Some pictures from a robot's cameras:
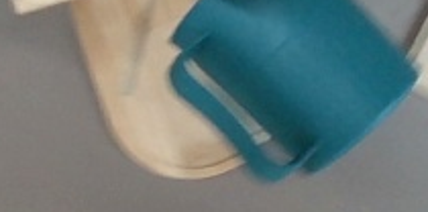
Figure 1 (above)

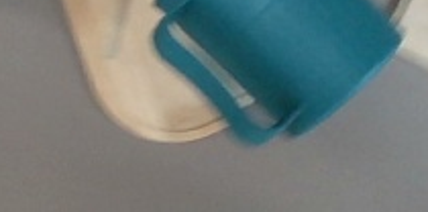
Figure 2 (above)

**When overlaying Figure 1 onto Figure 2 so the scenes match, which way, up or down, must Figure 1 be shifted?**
up

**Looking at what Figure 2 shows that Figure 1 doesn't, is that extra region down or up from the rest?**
down

